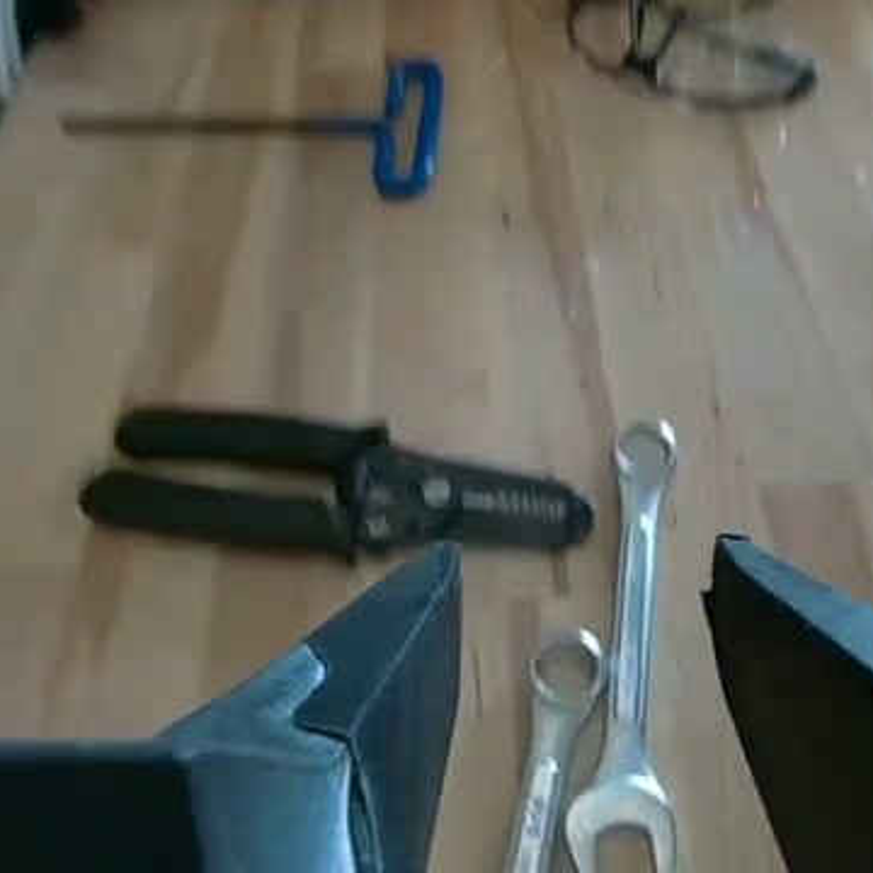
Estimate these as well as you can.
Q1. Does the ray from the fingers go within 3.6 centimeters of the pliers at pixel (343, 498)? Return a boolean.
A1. false

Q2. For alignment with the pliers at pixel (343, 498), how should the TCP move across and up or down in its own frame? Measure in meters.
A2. left 0.067 meters, down 0.051 meters

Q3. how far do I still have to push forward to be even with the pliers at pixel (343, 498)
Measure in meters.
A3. 0.134 meters

